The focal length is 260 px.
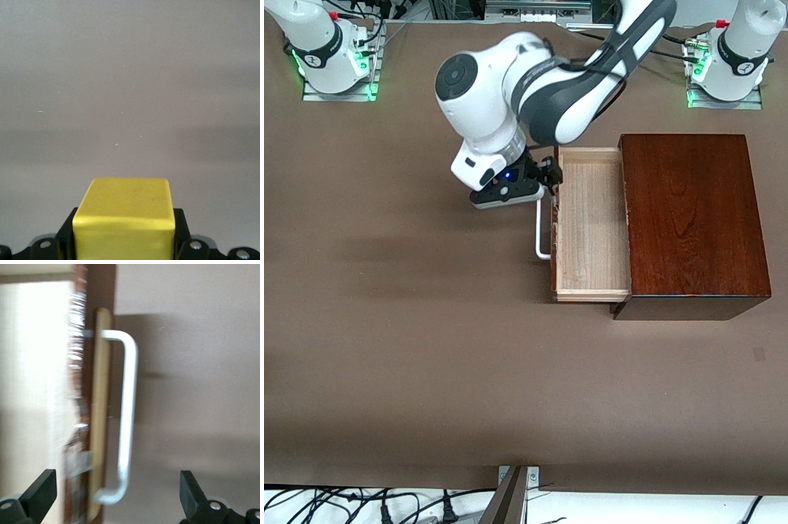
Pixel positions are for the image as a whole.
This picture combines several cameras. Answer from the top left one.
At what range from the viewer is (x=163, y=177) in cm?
41.4

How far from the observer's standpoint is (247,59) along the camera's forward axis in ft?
1.100

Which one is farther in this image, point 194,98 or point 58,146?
point 58,146

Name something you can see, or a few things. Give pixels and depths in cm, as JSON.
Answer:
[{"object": "block", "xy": [125, 224], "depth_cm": 12.3}]

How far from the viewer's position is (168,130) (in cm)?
38.3

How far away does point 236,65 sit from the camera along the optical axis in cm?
33.9

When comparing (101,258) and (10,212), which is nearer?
(101,258)

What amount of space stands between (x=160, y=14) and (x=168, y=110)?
129 mm

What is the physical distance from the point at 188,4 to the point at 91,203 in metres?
0.281

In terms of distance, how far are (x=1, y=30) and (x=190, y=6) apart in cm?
25.0

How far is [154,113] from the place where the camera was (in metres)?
0.376

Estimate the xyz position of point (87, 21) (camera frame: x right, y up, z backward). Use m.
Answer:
(-0.054, 0.141, -0.337)

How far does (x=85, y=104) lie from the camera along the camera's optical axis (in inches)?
14.94

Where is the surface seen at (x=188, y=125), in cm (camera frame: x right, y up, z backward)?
(8.7, 0.6, -37.8)

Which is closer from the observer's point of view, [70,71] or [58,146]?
[70,71]

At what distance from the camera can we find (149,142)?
39.3 cm

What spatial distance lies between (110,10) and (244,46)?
0.180 m

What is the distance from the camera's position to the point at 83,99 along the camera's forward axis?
1.237ft
